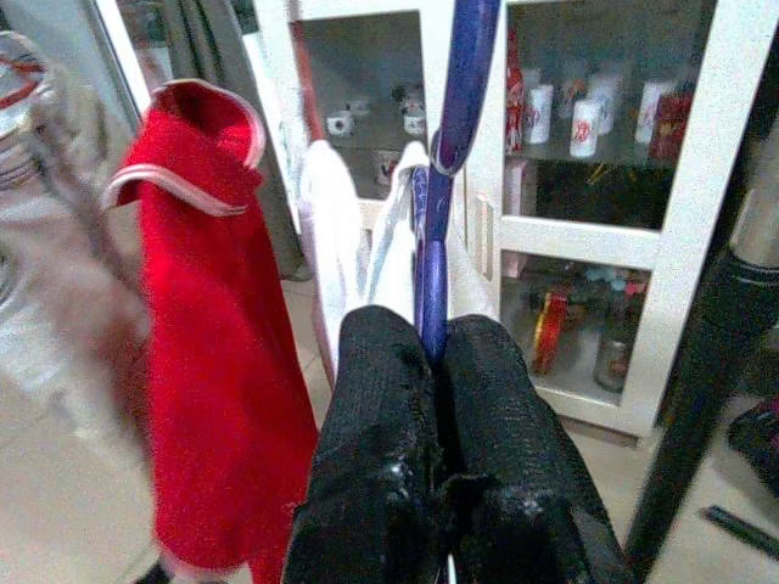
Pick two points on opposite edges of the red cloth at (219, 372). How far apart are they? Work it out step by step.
Real size ≈ 33.7 cm
Edges: (177, 83), (247, 560)
Size in pixels = √((247 − 177)² + (560 − 83)²) = 482 px
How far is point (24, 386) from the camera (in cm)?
37.2
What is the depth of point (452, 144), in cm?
7.2
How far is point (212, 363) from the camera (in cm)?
26.7
